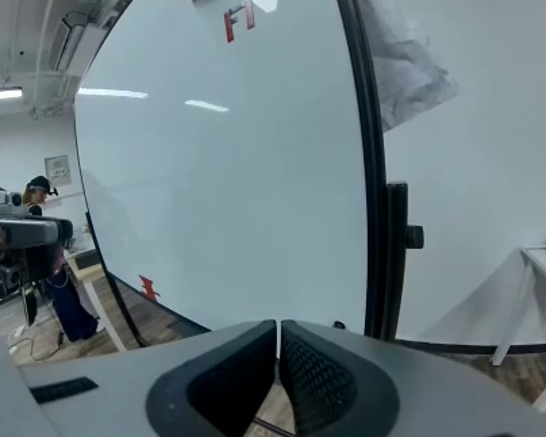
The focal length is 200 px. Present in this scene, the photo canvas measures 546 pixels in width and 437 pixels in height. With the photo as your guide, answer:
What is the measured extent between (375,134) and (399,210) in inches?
3.07

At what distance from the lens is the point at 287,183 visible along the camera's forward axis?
0.25 metres

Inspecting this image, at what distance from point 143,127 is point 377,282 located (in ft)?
1.66

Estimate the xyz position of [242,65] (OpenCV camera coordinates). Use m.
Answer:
(-0.040, -0.201, 0.233)

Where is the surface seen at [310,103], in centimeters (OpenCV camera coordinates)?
(4.0, -12.7, 20.7)

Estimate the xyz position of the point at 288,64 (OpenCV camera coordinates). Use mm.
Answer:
(17, -179, 205)

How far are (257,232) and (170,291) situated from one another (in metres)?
0.37

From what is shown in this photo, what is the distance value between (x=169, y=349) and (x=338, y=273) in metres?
0.21

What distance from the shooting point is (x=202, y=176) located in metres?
0.32

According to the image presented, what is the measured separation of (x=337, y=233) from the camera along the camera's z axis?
0.23m

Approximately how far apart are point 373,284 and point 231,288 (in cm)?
24.1

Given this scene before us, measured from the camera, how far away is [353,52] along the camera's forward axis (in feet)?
0.55

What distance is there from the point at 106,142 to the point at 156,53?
0.36 m

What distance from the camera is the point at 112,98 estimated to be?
0.44m

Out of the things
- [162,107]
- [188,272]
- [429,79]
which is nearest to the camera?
[429,79]

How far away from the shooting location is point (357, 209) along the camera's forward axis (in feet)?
0.69

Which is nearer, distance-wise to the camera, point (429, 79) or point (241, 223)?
point (429, 79)

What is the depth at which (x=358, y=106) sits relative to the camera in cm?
18.2

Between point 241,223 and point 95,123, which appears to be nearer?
point 241,223

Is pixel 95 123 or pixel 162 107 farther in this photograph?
pixel 95 123

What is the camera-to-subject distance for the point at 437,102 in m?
0.17

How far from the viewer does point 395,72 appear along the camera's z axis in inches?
6.92

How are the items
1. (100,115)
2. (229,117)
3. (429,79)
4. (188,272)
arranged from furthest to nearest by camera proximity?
(100,115), (188,272), (229,117), (429,79)
